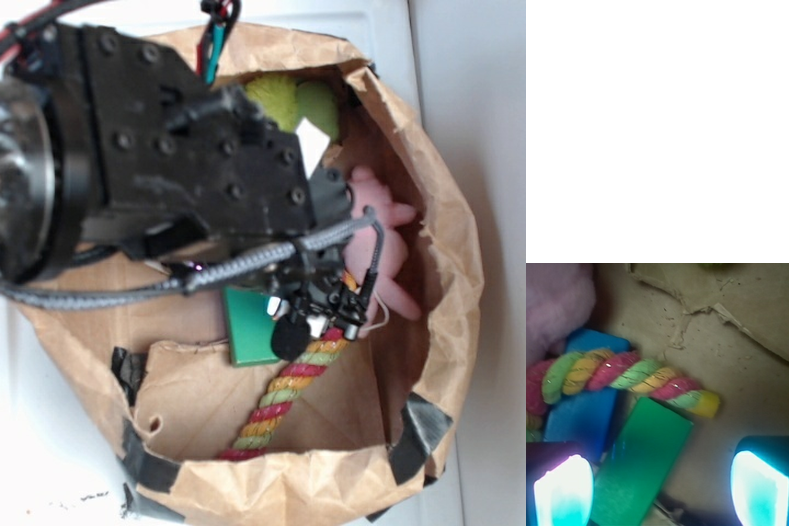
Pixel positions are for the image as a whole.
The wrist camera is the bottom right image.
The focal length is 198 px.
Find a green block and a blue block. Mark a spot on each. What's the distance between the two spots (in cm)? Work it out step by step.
Green block: pixel (640, 466), depth: about 9.8 cm
Blue block: pixel (586, 413), depth: about 10.1 cm
Difference in the image plane: about 3.8 cm
Depth difference = 10.1 - 9.8 = 0.3 cm
Total distance = sqrt(difference in the image plane^2 + depth difference^2) = sqrt(3.8^2 + 0.3^2) = 3.8 cm
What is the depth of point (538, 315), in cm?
8.3
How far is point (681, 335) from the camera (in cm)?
12.1
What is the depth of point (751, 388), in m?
0.12
